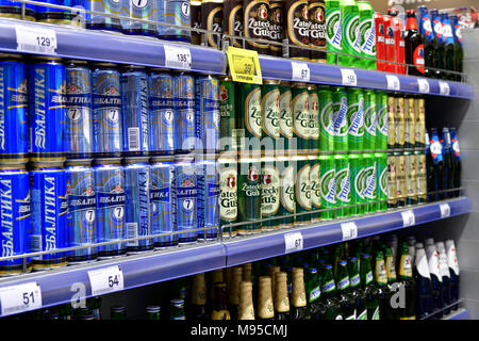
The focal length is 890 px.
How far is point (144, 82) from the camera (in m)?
1.530
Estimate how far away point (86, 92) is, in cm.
144.4
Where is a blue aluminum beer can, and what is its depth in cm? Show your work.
Position in the image: (47, 111)
Edges: (47, 60), (48, 162)
Size in the image = √((48 - 47)² + (162 - 60)²) = 102 px
Real size ≈ 16.0 cm
Depth = focal length · real size / size in the image = 890 · 16.0 / 102 = 139.6 cm
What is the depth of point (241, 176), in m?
1.729
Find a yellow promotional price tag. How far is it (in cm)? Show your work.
Position in the image: (244, 65)
Edges: (229, 46), (259, 83)
Size in the image = √((259 - 229)² + (83 - 46)²) = 48 px
Real size ≈ 8.8 cm
Depth = focal length · real size / size in the image = 890 · 8.8 / 48 = 163.2 cm
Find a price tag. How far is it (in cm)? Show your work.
Position in the image: (35, 39)
Edges: (16, 34), (56, 46)
Size in the image = √((56 - 16)² + (46 - 34)²) = 42 px
Real size ≈ 6.3 cm
Depth = focal length · real size / size in the image = 890 · 6.3 / 42 = 133.5 cm
